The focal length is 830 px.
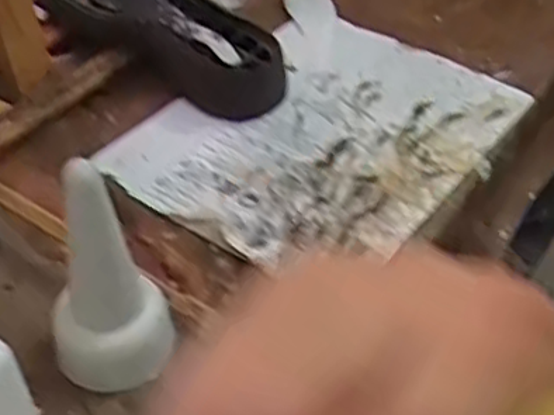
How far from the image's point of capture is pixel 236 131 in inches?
26.36

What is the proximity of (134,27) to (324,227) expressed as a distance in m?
0.245

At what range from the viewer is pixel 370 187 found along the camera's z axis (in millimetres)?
618

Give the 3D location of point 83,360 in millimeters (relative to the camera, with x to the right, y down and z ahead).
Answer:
(-113, 90, 493)

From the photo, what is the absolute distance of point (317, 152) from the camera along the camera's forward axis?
0.647 meters

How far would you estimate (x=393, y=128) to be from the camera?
67.2cm

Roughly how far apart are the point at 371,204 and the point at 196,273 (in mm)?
138

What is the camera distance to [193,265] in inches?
22.41

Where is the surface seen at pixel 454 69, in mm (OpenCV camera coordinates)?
(157, -122, 725)

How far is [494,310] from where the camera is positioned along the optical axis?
0.136 m

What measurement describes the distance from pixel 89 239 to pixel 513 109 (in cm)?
40.4

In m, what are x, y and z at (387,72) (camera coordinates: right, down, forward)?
(0.099, -0.121, 0.739)

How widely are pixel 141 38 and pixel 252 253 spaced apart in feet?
0.753

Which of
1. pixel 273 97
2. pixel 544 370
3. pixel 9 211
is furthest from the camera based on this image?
pixel 273 97

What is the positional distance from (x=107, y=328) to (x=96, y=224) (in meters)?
0.073

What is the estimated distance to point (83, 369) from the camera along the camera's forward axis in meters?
0.495

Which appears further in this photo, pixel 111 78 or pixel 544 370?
pixel 111 78

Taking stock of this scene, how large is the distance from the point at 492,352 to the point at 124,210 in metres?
0.497

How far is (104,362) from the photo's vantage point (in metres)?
0.490

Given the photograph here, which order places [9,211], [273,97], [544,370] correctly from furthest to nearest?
[273,97], [9,211], [544,370]

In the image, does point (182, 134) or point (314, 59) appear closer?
point (182, 134)

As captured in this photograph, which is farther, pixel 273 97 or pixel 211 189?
pixel 273 97

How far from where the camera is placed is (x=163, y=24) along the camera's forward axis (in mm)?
715
